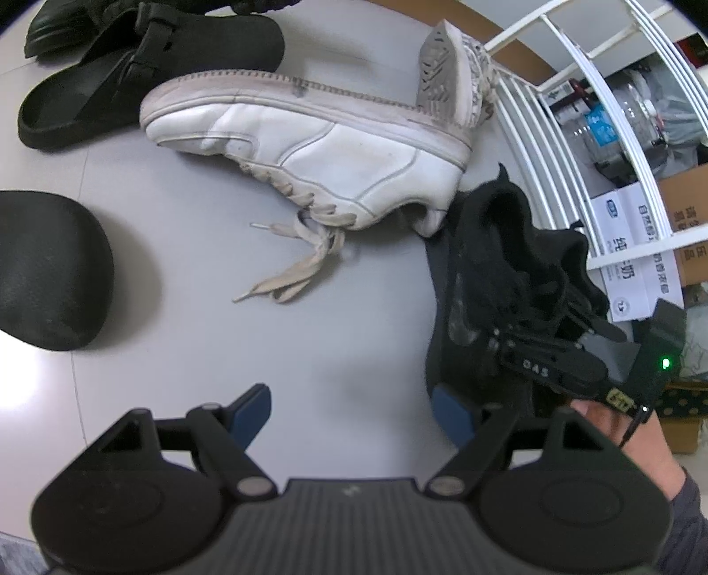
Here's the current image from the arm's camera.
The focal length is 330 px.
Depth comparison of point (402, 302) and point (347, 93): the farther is point (402, 302).
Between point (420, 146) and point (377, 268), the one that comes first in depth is point (420, 146).
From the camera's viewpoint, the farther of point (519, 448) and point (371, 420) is point (371, 420).
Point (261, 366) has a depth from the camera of 26 centimeters.
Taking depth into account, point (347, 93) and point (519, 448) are 21 centimeters apart.
